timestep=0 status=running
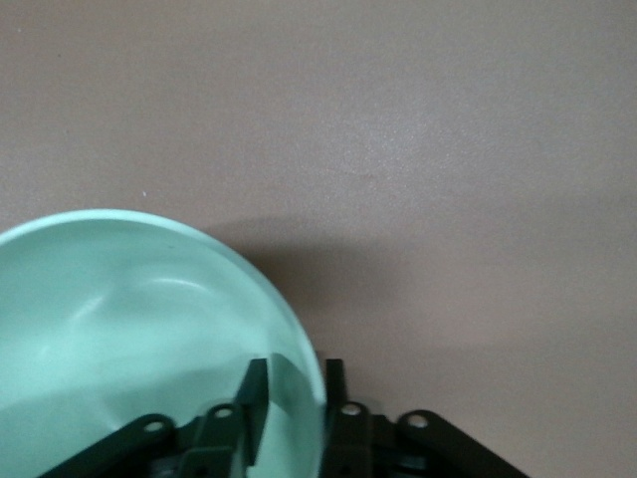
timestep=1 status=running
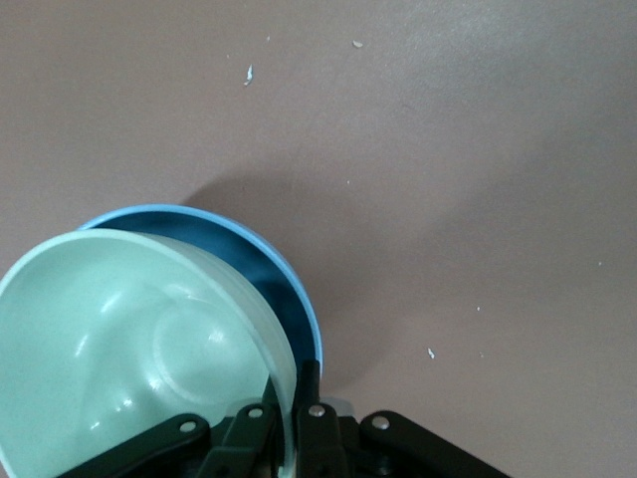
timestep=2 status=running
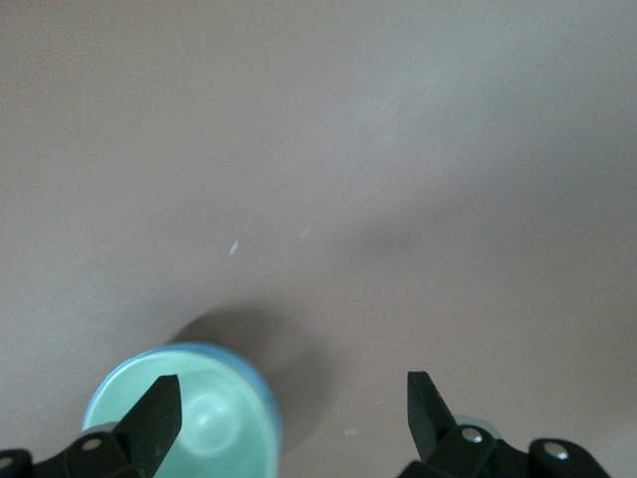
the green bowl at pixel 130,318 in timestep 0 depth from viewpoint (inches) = 6
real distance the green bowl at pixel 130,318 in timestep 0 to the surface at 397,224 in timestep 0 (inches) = 5
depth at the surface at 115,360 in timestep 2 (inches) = 12
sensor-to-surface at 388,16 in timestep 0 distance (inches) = 6
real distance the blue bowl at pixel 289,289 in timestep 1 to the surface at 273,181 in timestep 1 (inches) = 2
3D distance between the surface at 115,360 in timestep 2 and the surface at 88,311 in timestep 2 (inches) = 2
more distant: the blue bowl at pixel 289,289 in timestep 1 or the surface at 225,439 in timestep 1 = blue bowl at pixel 289,289 in timestep 1
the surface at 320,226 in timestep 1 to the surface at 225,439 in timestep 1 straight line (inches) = 5
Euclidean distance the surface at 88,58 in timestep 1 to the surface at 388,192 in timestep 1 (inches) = 7
